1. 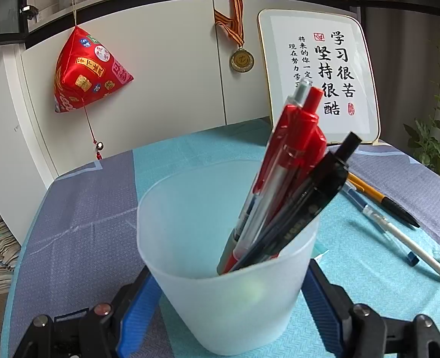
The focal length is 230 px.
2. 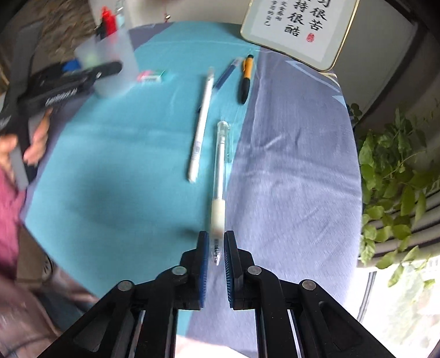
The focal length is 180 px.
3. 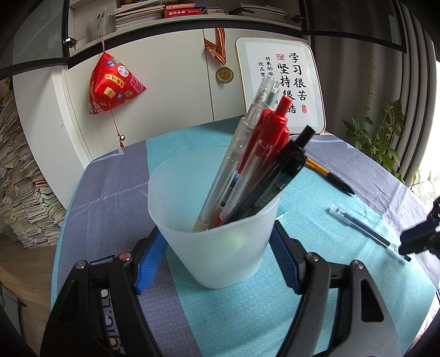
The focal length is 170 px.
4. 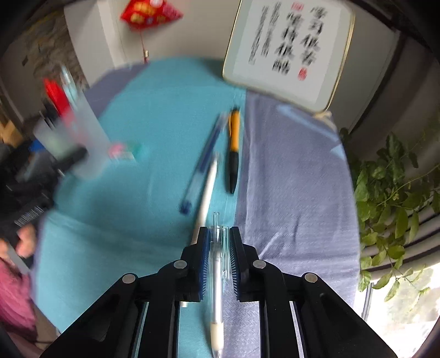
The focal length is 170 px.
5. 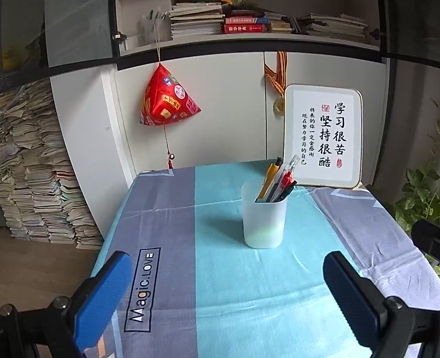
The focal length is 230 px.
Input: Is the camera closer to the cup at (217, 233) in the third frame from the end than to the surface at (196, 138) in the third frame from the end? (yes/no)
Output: yes
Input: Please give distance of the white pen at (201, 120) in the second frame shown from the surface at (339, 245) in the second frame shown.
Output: Estimated: 18.5 centimetres.
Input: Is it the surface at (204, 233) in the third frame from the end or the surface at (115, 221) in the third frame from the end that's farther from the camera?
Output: Probably the surface at (115, 221) in the third frame from the end.
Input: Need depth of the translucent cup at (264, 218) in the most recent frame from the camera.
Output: Maybe 33.0 centimetres.
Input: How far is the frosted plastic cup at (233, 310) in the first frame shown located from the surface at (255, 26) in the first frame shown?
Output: Just about 66.7 centimetres.
